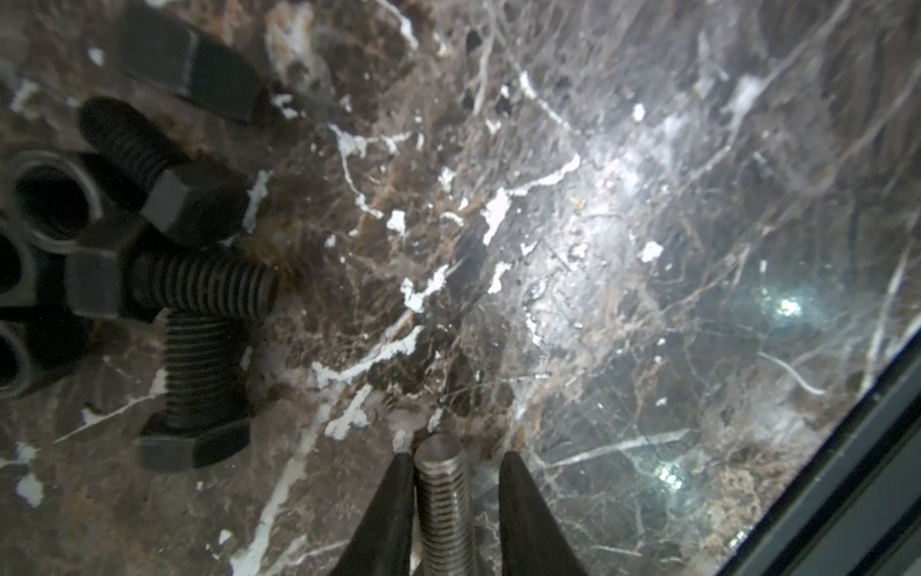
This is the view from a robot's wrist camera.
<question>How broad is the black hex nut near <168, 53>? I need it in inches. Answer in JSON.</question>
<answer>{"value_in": 0.5}</answer>
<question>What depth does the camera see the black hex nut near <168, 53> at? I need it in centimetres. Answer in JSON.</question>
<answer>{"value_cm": 5.7}</answer>
